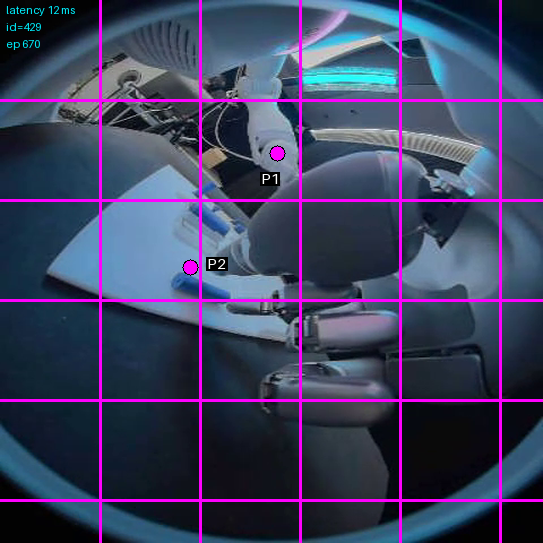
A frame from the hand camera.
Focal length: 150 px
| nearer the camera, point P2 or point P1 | Point P2. |
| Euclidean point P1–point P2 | 15 in. |
